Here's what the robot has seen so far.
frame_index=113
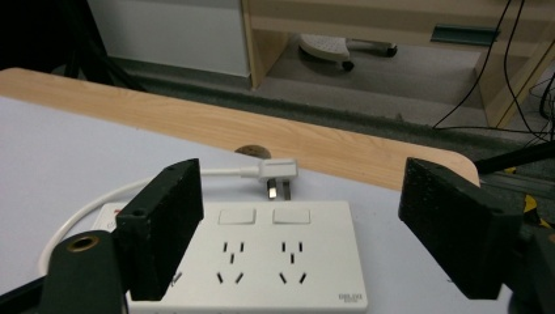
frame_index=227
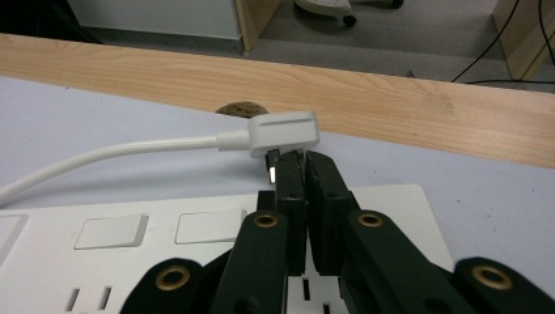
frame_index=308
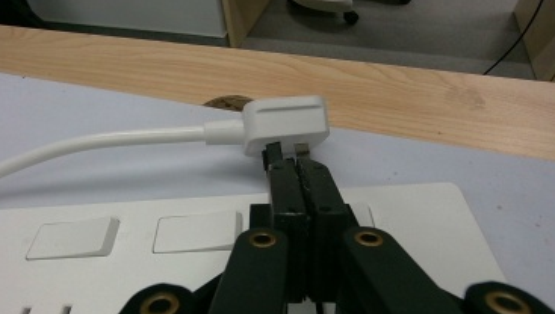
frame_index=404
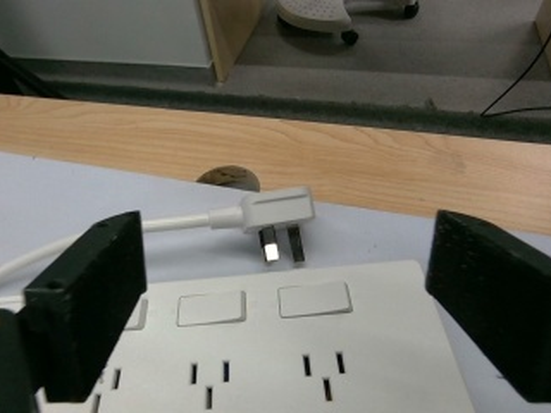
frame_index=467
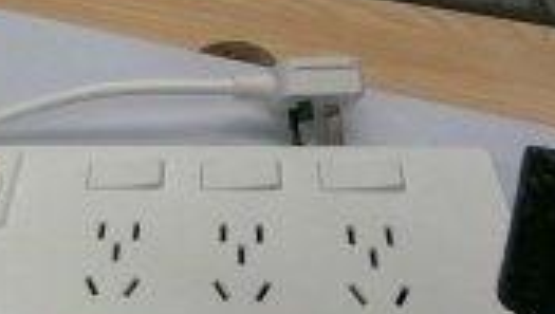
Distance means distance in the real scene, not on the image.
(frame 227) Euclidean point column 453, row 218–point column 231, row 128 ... 14 centimetres
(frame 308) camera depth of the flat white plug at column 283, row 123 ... 13 centimetres
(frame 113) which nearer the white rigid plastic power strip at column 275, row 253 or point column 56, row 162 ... the white rigid plastic power strip at column 275, row 253
